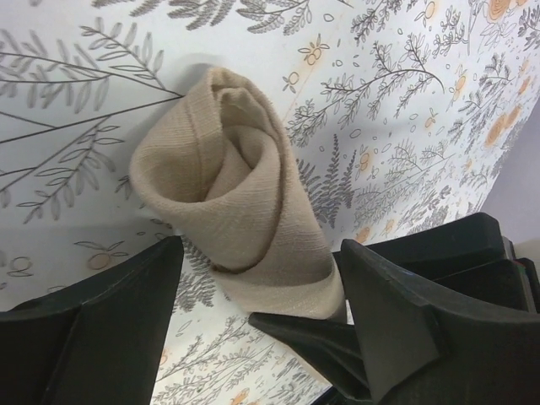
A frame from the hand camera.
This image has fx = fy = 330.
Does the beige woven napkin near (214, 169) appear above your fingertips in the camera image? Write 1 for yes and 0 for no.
1
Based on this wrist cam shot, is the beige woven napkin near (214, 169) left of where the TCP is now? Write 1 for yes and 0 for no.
1
